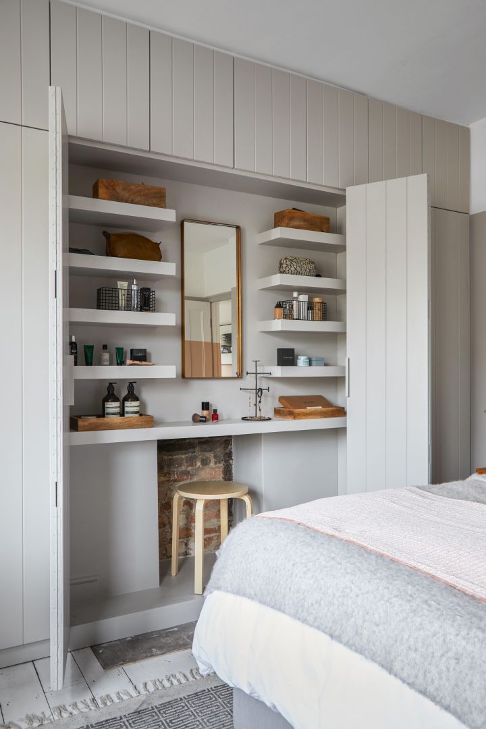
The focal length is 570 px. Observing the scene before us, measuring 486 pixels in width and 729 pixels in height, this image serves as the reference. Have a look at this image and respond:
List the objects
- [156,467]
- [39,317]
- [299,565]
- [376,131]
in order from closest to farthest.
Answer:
[299,565] → [39,317] → [156,467] → [376,131]

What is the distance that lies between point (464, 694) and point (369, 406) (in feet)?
7.96

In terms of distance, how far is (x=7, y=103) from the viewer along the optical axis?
2.44 meters

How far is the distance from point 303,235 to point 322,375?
0.85 m

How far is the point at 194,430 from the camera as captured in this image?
2.98m

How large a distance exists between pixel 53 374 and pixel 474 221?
3.12m

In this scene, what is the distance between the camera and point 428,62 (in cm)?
316

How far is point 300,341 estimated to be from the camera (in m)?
3.61

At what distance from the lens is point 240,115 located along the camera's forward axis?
10.1 feet

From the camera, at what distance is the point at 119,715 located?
2066mm

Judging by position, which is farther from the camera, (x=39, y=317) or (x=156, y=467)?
(x=156, y=467)

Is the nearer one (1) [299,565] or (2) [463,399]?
(1) [299,565]

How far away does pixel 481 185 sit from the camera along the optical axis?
153 inches

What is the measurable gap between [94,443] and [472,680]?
206cm

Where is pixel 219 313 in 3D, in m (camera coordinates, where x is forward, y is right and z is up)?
(3.33, -0.14, 0.30)

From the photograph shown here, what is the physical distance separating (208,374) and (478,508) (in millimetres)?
1795

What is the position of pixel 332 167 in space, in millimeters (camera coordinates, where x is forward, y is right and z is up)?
(3381, 535, 1177)

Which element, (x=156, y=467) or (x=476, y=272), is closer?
(x=156, y=467)

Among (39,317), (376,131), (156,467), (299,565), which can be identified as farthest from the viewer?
(376,131)

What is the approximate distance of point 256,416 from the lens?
335 cm

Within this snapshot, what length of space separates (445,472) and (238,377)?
1.55 meters

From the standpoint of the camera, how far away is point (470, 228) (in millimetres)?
3973

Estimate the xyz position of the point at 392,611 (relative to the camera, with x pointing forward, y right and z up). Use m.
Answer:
(1.19, 0.31, -0.52)
